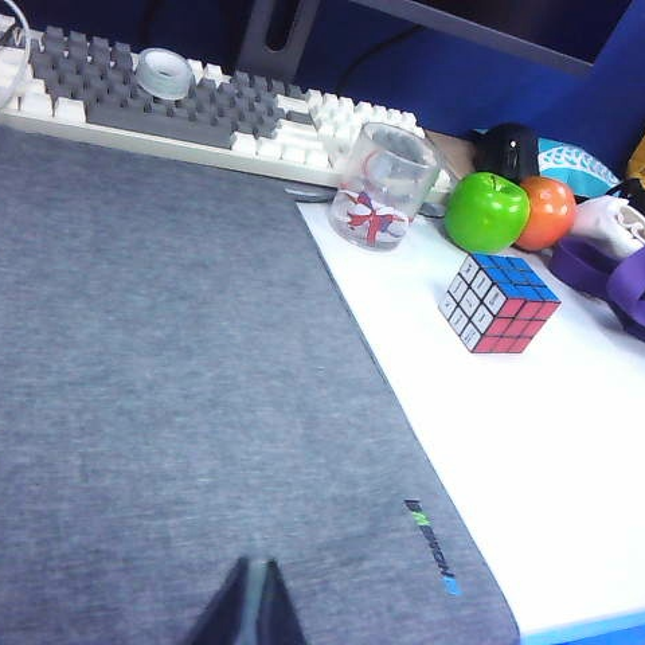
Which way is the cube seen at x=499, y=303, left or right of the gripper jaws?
Right.

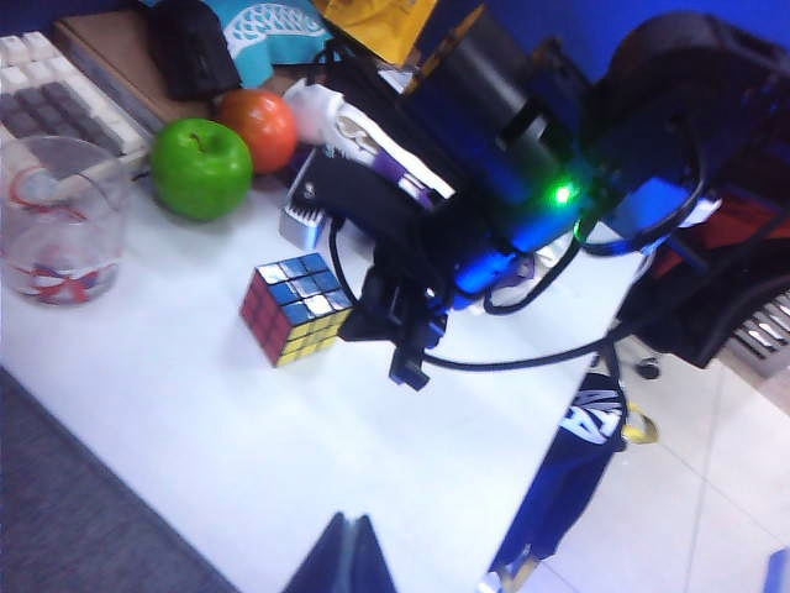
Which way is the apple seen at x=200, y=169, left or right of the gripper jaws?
Left.

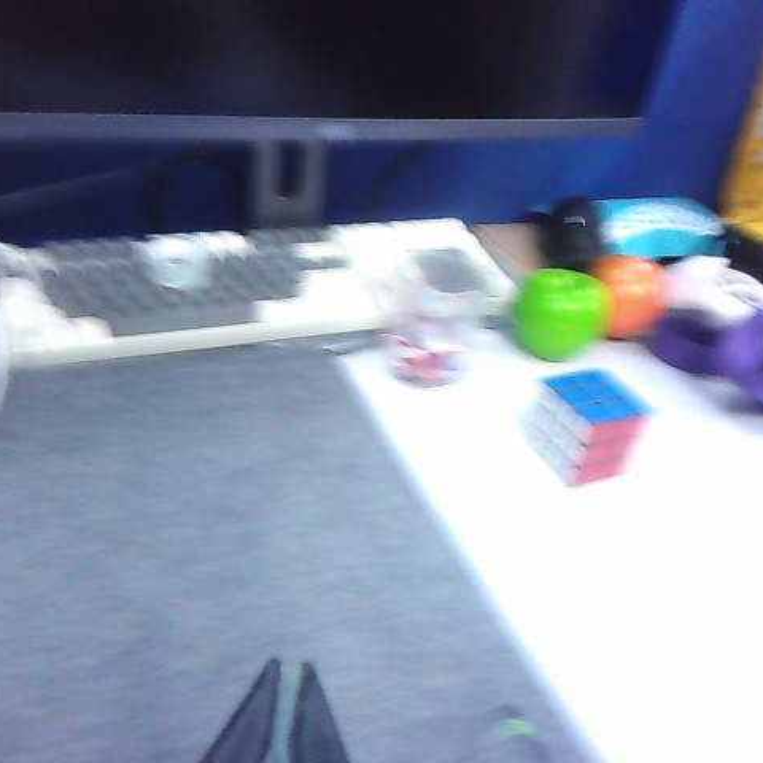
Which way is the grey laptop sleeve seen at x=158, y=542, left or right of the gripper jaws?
Left.

